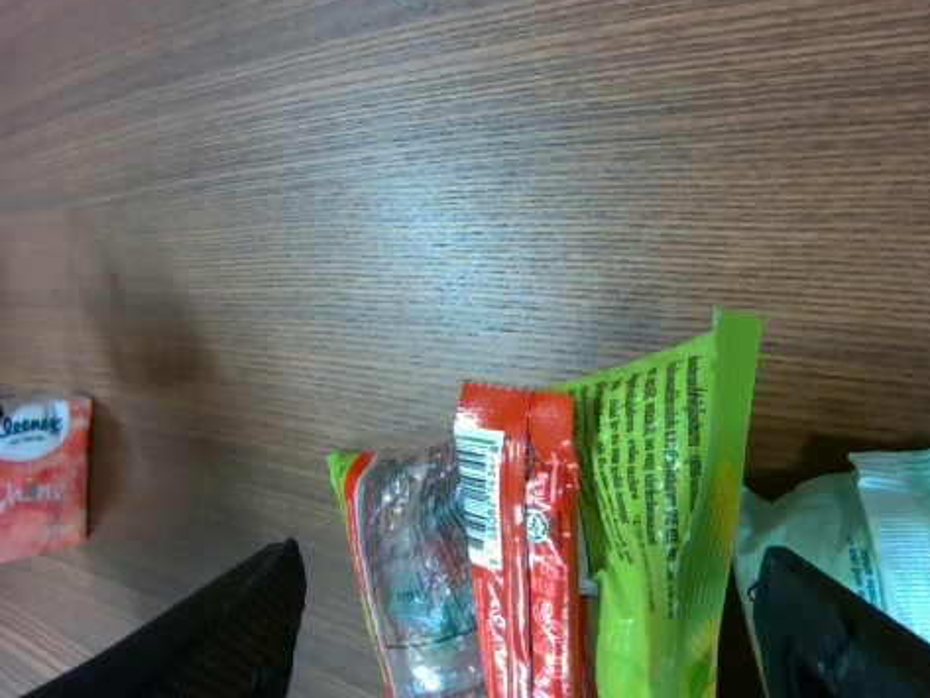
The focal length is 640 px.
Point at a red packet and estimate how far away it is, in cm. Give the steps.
Position in the image: (12, 484)
Endpoints: (13, 406), (13, 559)
Size in the image = 559 - 406 = 153 px
Real size ≈ 7.0 cm
Depth = focal length · real size / size in the image = 640 · 7.0 / 153 = 29.3 cm
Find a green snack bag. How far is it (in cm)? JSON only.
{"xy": [659, 406], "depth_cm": 12.8}
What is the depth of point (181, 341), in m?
0.27
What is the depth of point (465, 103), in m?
0.20
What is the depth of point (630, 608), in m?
0.12
